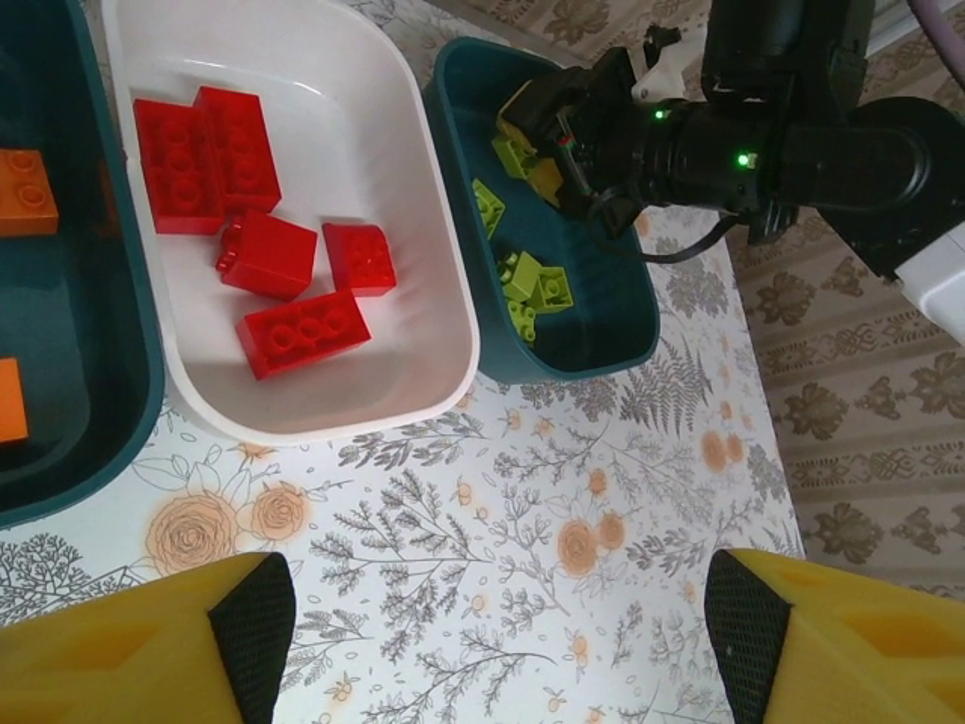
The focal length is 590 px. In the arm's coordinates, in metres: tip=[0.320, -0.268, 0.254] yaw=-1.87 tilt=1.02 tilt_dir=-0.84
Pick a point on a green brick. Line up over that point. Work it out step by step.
Green brick: pixel (517, 270)
Where the gripper would land: (167, 586)
Offset right in the picture ~ 0.181 m
Offset up in the picture ~ 0.208 m
Picture right, in the arm's axes = (cos(yaw), sin(yaw)) = (cos(-1.87), sin(-1.87)) = (-0.295, -0.956)
Picture up, in the arm's axes = (-sin(yaw), cos(yaw)) = (0.956, -0.295)
Move = offset right * picture right + offset up * picture up = 0.181 * (-0.295, -0.956) + 0.208 * (0.956, -0.295) = (0.145, -0.234) m
New position = tip + move = (0.320, -0.268) + (0.145, -0.234) = (0.465, -0.502) m
Distance to move = sqrt(0.145**2 + (-0.234)**2) = 0.275 m
Lined up before the move (within 0.02 m)? 0.275 >= 0.02, so no
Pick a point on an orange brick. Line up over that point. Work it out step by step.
Orange brick: pixel (27, 210)
Where the gripper would land: (167, 586)
Offset right in the picture ~ -0.086 m
Offset up in the picture ~ 0.150 m
Picture right, in the arm's axes = (cos(yaw), sin(yaw)) = (cos(-1.87), sin(-1.87)) = (-0.295, -0.956)
Picture up, in the arm's axes = (-sin(yaw), cos(yaw)) = (0.956, -0.295)
Move = offset right * picture right + offset up * picture up = -0.086 * (-0.295, -0.956) + 0.150 * (0.956, -0.295) = (0.169, 0.038) m
New position = tip + move = (0.320, -0.268) + (0.169, 0.038) = (0.489, -0.230) m
Distance to move = sqrt(0.169**2 + 0.038**2) = 0.173 m
Lined up before the move (within 0.02 m)? 0.173 >= 0.02, so no
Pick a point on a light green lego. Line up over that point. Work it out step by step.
Light green lego: pixel (551, 294)
Where the gripper would land: (167, 586)
Offset right in the picture ~ 0.224 m
Offset up in the picture ~ 0.207 m
Picture right, in the arm's axes = (cos(yaw), sin(yaw)) = (cos(-1.87), sin(-1.87)) = (-0.295, -0.956)
Picture up, in the arm's axes = (-sin(yaw), cos(yaw)) = (0.956, -0.295)
Move = offset right * picture right + offset up * picture up = 0.224 * (-0.295, -0.956) + 0.207 * (0.956, -0.295) = (0.132, -0.275) m
New position = tip + move = (0.320, -0.268) + (0.132, -0.275) = (0.452, -0.543) m
Distance to move = sqrt(0.132**2 + (-0.275)**2) = 0.305 m
Lined up before the move (within 0.02 m)? 0.305 >= 0.02, so no
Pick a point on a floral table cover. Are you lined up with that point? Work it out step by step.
Floral table cover: pixel (498, 557)
Where the gripper would land: (167, 586)
Offset right in the picture ~ 0.194 m
Offset up in the picture ~ 0.018 m
Picture right, in the arm's axes = (cos(yaw), sin(yaw)) = (cos(-1.87), sin(-1.87)) = (-0.295, -0.956)
Picture up, in the arm's axes = (-sin(yaw), cos(yaw)) = (0.956, -0.295)
Move = offset right * picture right + offset up * picture up = 0.194 * (-0.295, -0.956) + 0.018 * (0.956, -0.295) = (-0.040, -0.191) m
New position = tip + move = (0.320, -0.268) + (-0.040, -0.191) = (0.280, -0.459) m
Distance to move = sqrt((-0.040)**2 + (-0.191)**2) = 0.195 m
Lined up (within 0.02 m)? 0.195 >= 0.02, so no
